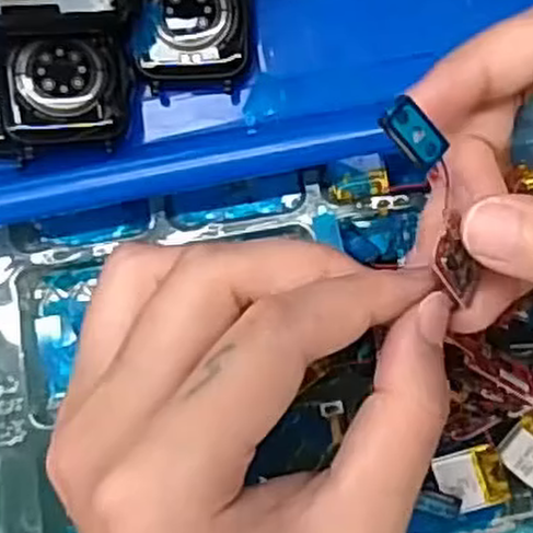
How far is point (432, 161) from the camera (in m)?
0.170
